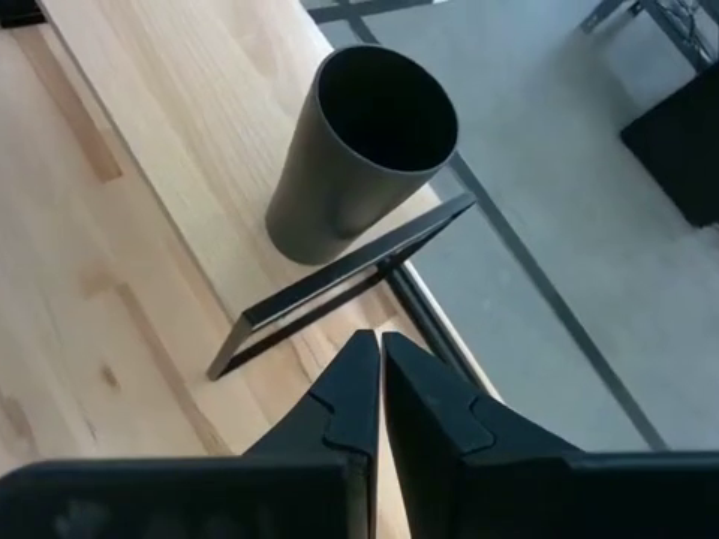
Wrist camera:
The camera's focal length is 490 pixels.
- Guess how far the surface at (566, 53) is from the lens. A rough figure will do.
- approximately 98 inches
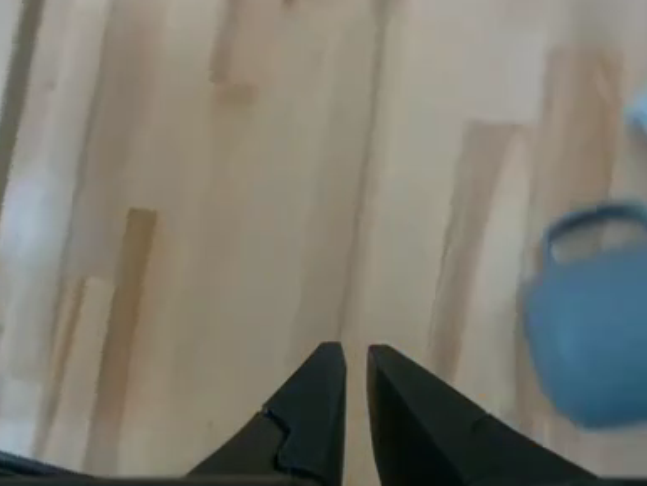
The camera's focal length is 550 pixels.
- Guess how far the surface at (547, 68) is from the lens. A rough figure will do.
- approximately 13 inches
